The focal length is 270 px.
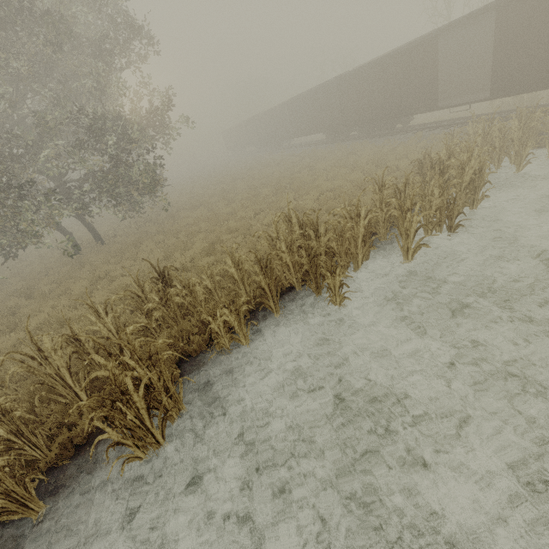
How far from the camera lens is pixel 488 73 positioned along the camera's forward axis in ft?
51.5

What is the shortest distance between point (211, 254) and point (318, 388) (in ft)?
22.6

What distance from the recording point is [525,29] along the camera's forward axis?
11.3m

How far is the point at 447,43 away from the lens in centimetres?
1683

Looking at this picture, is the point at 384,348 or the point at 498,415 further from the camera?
the point at 384,348

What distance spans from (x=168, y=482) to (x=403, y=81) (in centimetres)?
2173

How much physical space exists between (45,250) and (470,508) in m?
27.2

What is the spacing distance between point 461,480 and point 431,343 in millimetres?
2111

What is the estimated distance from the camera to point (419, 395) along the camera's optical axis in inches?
164

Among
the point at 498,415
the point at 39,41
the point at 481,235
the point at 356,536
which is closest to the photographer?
the point at 356,536

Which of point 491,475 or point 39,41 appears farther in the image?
point 39,41

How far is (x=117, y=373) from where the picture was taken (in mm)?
3842

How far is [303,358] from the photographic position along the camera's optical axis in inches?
207

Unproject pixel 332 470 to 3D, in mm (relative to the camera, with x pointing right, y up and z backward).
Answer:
(764, -2586, -3621)

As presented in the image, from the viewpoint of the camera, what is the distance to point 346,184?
12805mm

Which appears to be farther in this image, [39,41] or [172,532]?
[39,41]

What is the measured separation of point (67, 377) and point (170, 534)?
3261 millimetres

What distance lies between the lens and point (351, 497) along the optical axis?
3.34m

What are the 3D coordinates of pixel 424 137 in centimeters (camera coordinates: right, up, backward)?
(911, 833, -1670)

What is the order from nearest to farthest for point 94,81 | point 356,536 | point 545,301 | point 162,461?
1. point 356,536
2. point 162,461
3. point 545,301
4. point 94,81

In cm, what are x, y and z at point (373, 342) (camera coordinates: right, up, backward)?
(186, -128, -516)

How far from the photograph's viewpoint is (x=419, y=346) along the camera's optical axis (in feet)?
15.9
